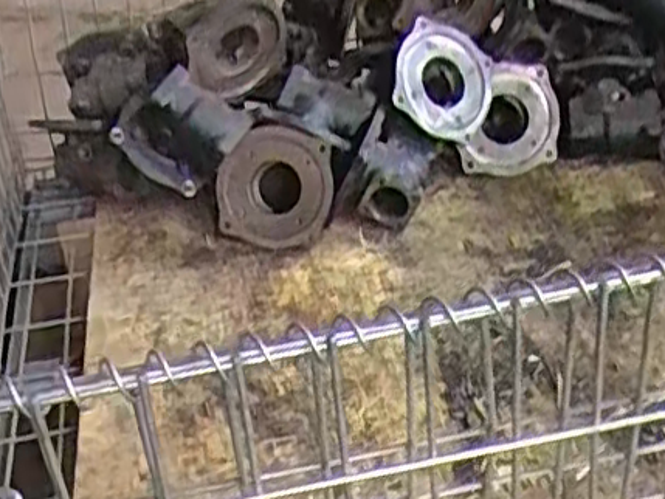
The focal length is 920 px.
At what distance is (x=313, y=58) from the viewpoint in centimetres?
122.1

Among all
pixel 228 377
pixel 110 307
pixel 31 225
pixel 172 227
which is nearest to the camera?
pixel 228 377

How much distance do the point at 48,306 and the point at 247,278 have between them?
0.350m

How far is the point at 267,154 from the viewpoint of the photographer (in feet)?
3.770

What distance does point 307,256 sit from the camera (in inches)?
47.57

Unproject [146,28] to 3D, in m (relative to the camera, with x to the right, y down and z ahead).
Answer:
(-0.241, -0.286, 1.189)

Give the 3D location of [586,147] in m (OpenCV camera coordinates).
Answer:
(0.349, -0.139, 1.271)

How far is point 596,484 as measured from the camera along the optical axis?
62.5 cm

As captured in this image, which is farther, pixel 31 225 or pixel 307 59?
pixel 31 225

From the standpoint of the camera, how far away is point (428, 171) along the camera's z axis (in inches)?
48.91

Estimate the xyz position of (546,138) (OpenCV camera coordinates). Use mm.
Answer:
(294, -152, 1271)

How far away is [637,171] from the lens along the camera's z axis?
4.114 feet

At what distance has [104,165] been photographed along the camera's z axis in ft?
4.277

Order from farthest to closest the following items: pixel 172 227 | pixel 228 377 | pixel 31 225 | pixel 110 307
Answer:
pixel 31 225 → pixel 172 227 → pixel 110 307 → pixel 228 377

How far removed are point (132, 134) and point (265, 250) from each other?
22.5 centimetres

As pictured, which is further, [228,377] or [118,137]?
[118,137]

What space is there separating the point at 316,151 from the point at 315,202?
0.076 metres

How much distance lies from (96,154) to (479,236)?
0.534 m

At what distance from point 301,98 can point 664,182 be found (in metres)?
0.511

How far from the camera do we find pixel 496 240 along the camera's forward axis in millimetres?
1215

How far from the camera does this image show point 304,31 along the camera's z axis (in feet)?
3.892

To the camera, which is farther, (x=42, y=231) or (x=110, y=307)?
(x=42, y=231)

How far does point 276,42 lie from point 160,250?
1.151ft
